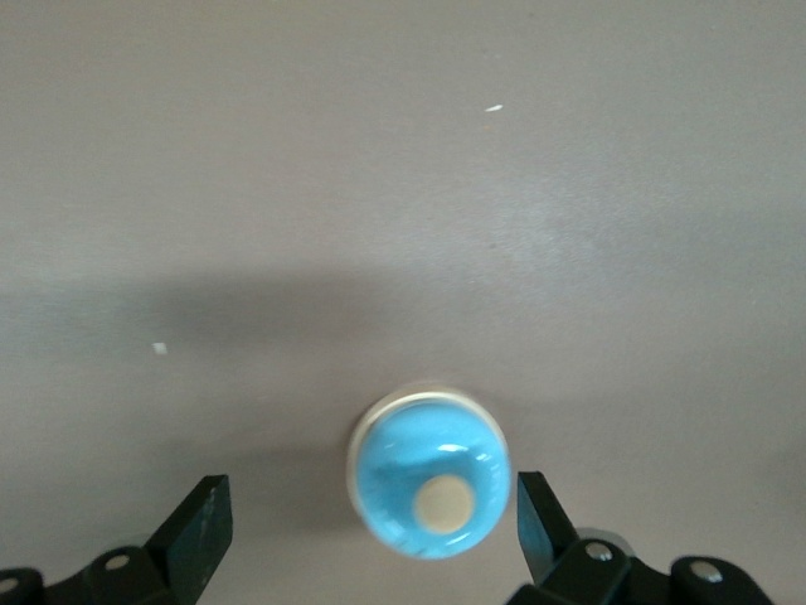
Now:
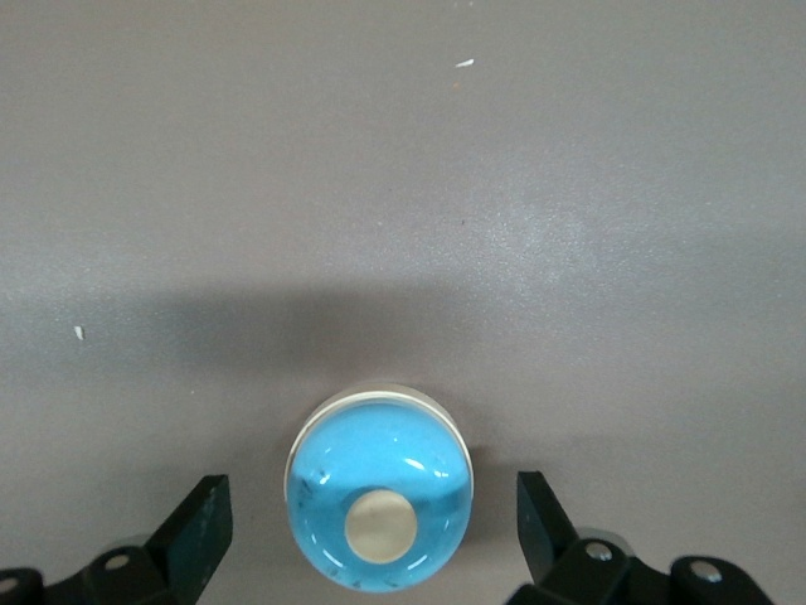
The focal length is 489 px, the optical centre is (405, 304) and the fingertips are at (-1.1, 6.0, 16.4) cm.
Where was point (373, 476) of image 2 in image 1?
[433, 465]
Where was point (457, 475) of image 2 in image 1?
[498, 459]
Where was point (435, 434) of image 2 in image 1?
[471, 424]
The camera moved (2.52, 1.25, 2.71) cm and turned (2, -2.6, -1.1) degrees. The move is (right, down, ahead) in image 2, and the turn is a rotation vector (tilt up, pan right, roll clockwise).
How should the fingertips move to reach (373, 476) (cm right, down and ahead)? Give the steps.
In image 1: (433, 465)
Lens distortion: small
Corrected for the turn = (433, 465) rotated by (-2, 2.6, 1.1) degrees = (453, 485)
Shift in x = 453 − 373 = 80 px
Pixels from centre = 453 − 405 = 48 px
Depth = (focal length × move right − pixels from centre × move ahead) ÷ shift = (489 × 2.52 − 48 × 2.71) ÷ 80 = (1232.28 − 130.08) ÷ 80 = 1102.2 ÷ 80 = 13.8 cm
Right of the camera = (x − centre x) × depth ÷ focal length = (373 − 405) × 13.8 ÷ 489 = -0.9 cm
Down from the camera = (y − centre y) × depth ÷ focal length = (476 − 304) × 13.8 ÷ 489 = 4.9 cm
From the fingertips = (right, down, depth) − fingertips = (-0.9, 4.9, 13.8) − (-1.1, 6.0, 16.4) = (0.2, -1.1, -2.6) cm
Between the fingers? maybe
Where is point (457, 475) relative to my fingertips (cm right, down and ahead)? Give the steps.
In image 1: (498, 459)
Lens distortion: small
Corrected for the turn = (498, 459) rotated by (-2, 2.6, 1.1) degrees = (519, 482)
Shift in x = 519 − 457 = 62 px
Pixels from centre = 519 − 405 = 114 px
Depth = (focal length × move right − pixels from centre × move ahead) ÷ shift = (489 × 2.52 − 114 × 2.71) ÷ 62 = (1232.28 − 308.94) ÷ 62 = 923.34 ÷ 62 = 14.9 cm
Right of the camera = (x − centre x) × depth ÷ focal length = (457 − 405) × 14.9 ÷ 489 = 1.6 cm
Down from the camera = (y − centre y) × depth ÷ focal length = (475 − 304) × 14.9 ÷ 489 = 5.2 cm
From the fingertips = (right, down, depth) − fingertips = (1.6, 5.2, 14.9) − (-1.1, 6.0, 16.4) = (2.7, -0.8, -1.5) cm
Between the fingers? maybe
